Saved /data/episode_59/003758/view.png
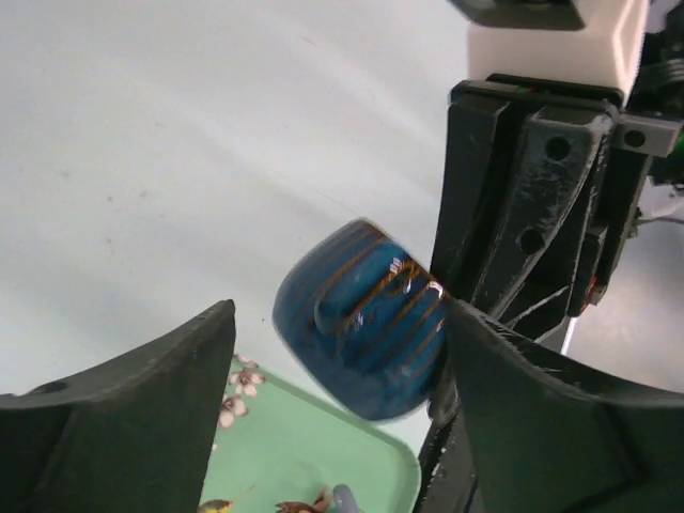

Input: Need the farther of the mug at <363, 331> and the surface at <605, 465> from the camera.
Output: The mug at <363, 331>.
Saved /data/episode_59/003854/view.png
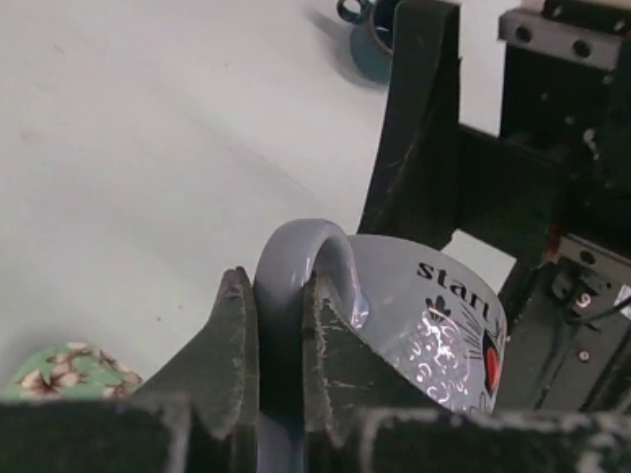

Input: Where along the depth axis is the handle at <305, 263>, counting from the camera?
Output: 13.7 centimeters.
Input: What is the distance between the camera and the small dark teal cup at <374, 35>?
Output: 59.3 centimeters.
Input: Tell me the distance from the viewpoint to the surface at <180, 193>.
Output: 55.5 centimeters.
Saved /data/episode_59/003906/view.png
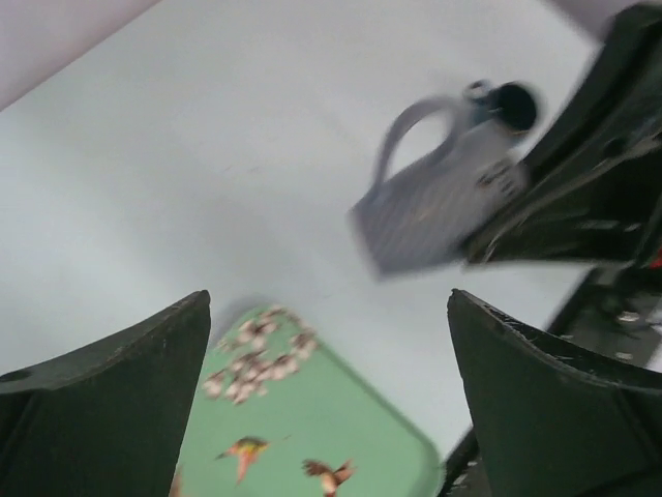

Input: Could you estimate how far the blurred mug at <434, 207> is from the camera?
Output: 20.4 centimeters.
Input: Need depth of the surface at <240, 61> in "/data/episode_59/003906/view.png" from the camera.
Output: 55.5 centimeters.
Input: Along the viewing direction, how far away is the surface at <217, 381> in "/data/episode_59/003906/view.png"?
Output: 47.0 centimeters.
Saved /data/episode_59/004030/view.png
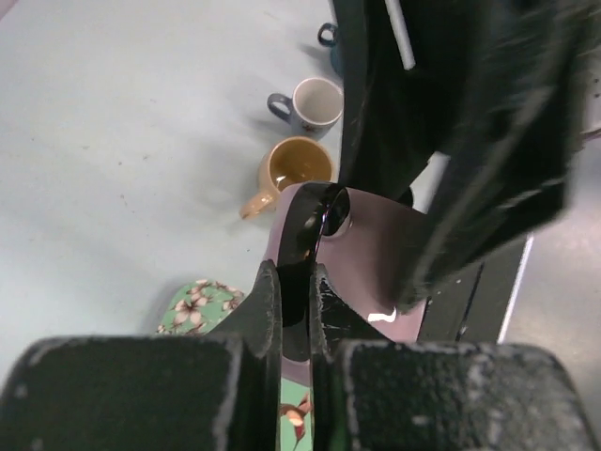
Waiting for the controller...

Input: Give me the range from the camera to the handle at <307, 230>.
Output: 13.4 centimeters.
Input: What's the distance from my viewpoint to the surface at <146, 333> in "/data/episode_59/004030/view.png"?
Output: 45.6 centimeters.
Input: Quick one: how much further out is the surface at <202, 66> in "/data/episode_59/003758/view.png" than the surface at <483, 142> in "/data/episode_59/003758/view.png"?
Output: 36.1 centimeters.
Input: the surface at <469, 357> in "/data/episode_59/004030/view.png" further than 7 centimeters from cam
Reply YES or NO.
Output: NO.
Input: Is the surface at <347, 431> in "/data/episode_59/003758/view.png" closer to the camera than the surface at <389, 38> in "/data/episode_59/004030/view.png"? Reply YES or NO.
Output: NO.
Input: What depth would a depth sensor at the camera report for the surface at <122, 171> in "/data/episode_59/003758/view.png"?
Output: 45.7 centimeters.
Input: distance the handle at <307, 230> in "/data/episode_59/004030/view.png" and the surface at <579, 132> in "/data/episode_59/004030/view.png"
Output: 9.3 centimeters.
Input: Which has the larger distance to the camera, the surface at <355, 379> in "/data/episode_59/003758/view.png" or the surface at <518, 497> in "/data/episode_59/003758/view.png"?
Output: The surface at <355, 379> in "/data/episode_59/003758/view.png".
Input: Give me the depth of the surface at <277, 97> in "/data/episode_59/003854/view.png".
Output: 60.6 centimeters.
